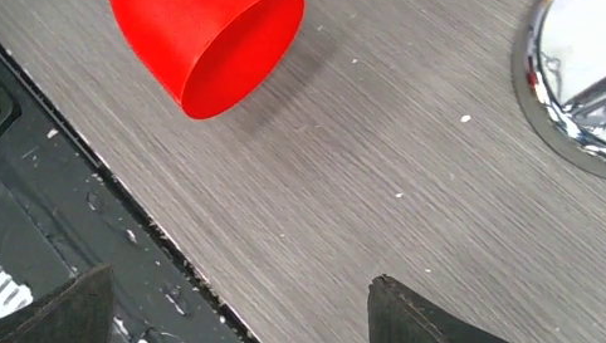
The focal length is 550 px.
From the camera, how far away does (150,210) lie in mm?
375

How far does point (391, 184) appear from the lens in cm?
35.1

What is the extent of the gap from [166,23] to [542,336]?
0.265 m

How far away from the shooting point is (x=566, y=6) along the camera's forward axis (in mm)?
340

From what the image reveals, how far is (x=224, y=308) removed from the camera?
13.99 inches

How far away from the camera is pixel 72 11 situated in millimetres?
426

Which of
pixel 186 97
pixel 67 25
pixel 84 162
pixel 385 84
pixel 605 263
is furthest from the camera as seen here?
pixel 67 25

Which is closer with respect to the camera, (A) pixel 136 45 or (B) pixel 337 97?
(A) pixel 136 45

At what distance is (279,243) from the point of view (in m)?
0.354

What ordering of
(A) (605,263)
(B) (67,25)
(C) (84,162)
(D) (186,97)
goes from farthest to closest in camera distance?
(B) (67,25) > (C) (84,162) > (A) (605,263) > (D) (186,97)

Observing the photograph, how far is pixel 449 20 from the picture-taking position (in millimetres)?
370

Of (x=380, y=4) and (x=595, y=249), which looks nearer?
(x=595, y=249)

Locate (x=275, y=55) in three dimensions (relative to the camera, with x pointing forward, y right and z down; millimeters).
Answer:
(325, -17, -67)

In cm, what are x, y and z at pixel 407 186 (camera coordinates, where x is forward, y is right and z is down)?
(34.9, 6.4, 1.0)

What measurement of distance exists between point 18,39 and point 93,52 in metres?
0.074

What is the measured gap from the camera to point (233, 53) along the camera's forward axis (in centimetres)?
30.3

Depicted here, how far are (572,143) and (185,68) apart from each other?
0.724ft

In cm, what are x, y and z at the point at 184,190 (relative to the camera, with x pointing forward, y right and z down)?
(37.4, -8.4, 1.3)

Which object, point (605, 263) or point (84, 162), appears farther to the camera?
point (84, 162)

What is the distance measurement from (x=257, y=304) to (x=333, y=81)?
157mm

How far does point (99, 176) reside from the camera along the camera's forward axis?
38.8 centimetres

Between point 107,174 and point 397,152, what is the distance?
0.209 metres
